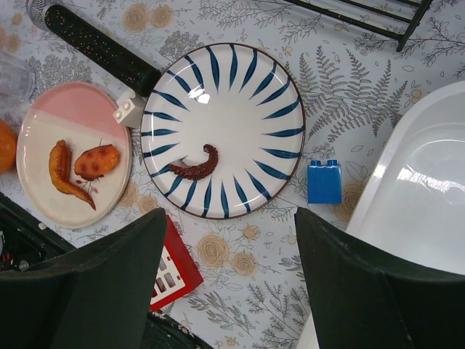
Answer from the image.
To reach the blue block near [323, 177] from the image centre, should the gripper move away from or towards the image's right edge?
1: away from
2: towards
2
Along a one-metre shelf, which could you line up more of, end to end: the plate near [227, 97] or the blue block near [323, 177]?
1: the blue block
2: the plate
1
If a gripper can open just wide enough to grasp the plate near [227, 97], can it open wide enough to grasp the blue block near [323, 177]?
1: no
2: yes
2
Counting pixel columns from the left edge, does the blue block near [323, 177] come before the middle column?
1: yes
2: no
2
